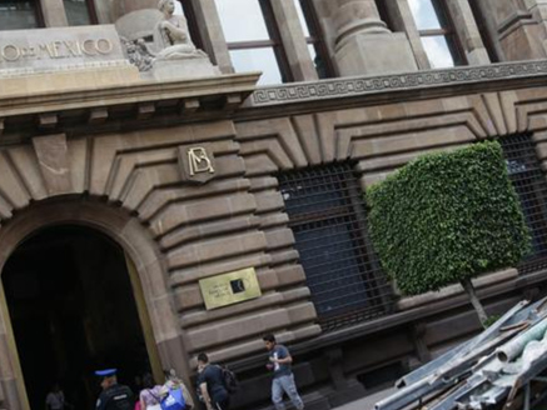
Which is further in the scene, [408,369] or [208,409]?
[408,369]

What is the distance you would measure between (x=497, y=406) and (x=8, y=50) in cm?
1362

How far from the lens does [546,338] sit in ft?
14.9

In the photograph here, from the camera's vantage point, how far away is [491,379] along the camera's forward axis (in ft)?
14.0

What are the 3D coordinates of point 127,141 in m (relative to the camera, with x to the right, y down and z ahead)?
(-2.95, -1.28, 15.92)

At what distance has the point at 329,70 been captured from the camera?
20.6 metres

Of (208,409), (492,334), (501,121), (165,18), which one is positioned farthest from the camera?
(501,121)

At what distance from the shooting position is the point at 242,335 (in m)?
15.5

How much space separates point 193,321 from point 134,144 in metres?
3.82

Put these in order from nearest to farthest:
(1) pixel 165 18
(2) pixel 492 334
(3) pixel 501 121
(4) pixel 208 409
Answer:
(2) pixel 492 334 → (4) pixel 208 409 → (1) pixel 165 18 → (3) pixel 501 121

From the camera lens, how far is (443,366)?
502 centimetres

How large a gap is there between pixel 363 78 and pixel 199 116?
4.58 m

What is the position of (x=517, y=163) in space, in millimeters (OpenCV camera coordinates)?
(6795, -1167, 20998)

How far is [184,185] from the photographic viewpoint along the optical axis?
53.0 ft

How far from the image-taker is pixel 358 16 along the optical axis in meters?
20.0

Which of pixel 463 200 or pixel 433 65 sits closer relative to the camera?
pixel 463 200

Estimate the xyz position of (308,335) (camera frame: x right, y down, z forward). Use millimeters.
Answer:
(746, 2738, 16063)

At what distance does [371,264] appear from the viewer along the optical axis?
59.3 ft

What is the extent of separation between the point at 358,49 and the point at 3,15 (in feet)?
27.8

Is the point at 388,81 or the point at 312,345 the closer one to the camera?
the point at 312,345

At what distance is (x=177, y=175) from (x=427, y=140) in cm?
687

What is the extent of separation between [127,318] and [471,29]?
12804 millimetres

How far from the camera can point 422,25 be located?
22497mm
